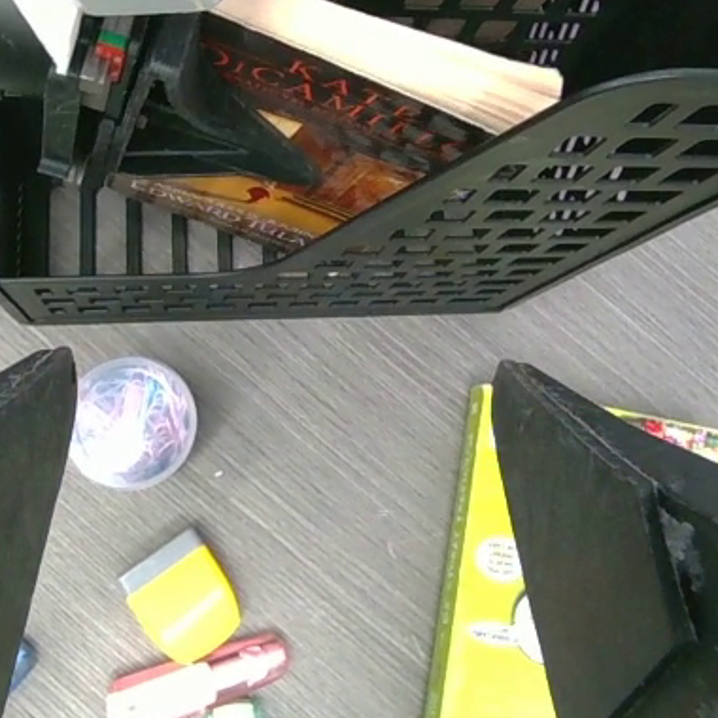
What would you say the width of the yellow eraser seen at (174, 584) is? 4.2 centimeters.
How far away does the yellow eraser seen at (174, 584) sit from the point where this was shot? 37.7 centimeters.
